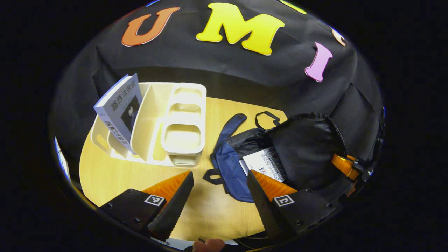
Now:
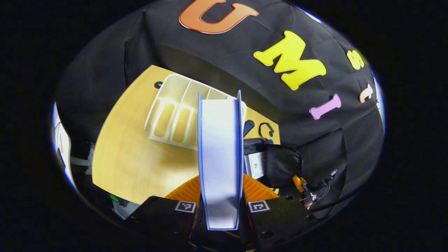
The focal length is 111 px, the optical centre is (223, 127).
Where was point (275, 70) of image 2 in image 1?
[231, 42]
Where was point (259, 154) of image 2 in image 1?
[263, 152]
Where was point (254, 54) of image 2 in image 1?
[197, 37]
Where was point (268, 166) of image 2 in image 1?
[285, 163]
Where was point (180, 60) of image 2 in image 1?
[139, 76]
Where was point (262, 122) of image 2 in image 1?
[259, 112]
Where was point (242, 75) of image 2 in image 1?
[198, 64]
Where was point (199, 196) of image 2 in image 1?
on the gripper
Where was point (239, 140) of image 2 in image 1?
moved
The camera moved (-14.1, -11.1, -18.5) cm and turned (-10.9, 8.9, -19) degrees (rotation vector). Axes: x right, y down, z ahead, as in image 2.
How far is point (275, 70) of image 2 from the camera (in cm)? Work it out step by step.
Match in image 1: (231, 42)
Lens distortion: too large to triangulate
Depth ~ 44.1 cm
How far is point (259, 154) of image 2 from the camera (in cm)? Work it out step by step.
Match in image 1: (263, 152)
Lens distortion: too large to triangulate
Depth ~ 58.6 cm
